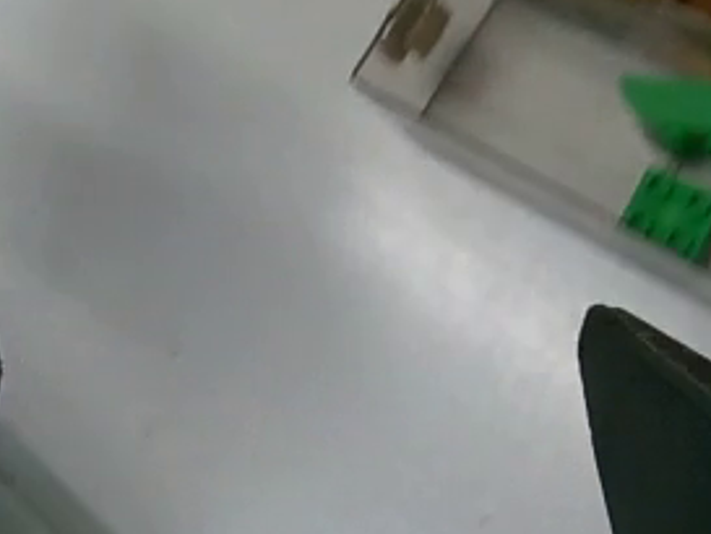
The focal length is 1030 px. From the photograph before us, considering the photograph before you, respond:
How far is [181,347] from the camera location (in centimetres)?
47.7

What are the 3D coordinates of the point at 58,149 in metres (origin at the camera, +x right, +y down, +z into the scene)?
(-0.157, -0.062, 0.532)

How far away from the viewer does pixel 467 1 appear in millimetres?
439

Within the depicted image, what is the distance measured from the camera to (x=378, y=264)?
450 mm

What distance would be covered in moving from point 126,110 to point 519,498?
0.275 m

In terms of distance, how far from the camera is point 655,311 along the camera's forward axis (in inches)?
15.89

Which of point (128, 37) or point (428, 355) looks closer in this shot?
point (428, 355)

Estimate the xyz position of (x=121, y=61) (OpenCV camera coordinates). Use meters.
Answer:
(-0.124, -0.109, 0.530)

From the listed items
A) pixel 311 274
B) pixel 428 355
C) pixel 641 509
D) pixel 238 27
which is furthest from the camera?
pixel 238 27

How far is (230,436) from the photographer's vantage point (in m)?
0.457

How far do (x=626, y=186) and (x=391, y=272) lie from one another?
0.105 meters

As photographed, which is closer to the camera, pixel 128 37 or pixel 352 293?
pixel 352 293

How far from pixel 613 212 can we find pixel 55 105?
0.299m

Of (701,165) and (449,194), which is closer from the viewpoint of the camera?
(701,165)

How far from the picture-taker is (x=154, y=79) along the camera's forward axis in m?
0.519

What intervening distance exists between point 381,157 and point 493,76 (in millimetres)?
61

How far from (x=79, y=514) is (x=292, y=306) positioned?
0.142 meters

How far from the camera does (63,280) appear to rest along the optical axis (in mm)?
511

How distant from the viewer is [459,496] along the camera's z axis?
0.415m

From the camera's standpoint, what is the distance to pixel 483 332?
0.426m

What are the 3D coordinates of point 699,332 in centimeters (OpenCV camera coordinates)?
(13.1, 2.4, 39.5)

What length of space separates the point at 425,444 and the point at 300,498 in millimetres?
59

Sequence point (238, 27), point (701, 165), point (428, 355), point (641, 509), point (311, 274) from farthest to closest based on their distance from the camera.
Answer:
point (238, 27), point (311, 274), point (428, 355), point (701, 165), point (641, 509)
